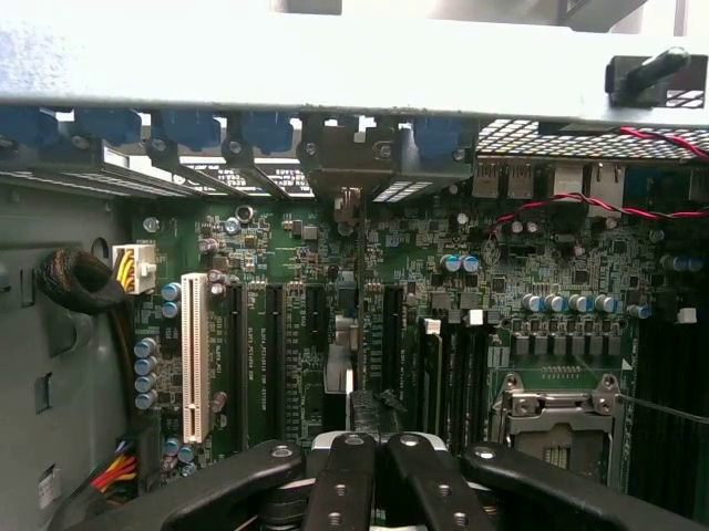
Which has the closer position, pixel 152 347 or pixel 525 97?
pixel 525 97

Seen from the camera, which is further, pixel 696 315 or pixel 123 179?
pixel 696 315

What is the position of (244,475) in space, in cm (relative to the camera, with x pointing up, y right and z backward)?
(-4.2, -2.2, -8.9)

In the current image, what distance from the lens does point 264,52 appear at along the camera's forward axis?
3.02 inches

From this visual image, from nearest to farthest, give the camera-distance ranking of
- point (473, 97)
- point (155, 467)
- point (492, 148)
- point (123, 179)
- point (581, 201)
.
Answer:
point (473, 97)
point (123, 179)
point (492, 148)
point (581, 201)
point (155, 467)

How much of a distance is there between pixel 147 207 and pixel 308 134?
142 mm

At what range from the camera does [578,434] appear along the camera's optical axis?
242mm

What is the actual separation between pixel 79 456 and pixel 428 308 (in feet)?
0.589

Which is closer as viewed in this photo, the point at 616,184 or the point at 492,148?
the point at 492,148

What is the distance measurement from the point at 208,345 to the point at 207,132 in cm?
14.6

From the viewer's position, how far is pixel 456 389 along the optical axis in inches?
9.29

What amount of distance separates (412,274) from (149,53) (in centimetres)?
17.6

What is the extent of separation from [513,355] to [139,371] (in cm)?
19.9

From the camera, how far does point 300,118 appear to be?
4.51 inches

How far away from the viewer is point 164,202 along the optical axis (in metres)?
0.224

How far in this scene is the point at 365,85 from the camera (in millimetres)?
78

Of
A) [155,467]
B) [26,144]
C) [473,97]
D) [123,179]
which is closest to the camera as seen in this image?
[473,97]

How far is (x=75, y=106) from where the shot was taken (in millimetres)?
79

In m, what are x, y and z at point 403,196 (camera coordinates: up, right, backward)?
(0.033, 0.022, -0.193)

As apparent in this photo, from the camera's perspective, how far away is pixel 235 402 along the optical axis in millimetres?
232

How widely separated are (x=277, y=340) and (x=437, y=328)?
83mm

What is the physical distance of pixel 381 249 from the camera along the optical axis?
0.758ft

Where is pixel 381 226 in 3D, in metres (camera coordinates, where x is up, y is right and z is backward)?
(0.023, 0.015, -0.230)
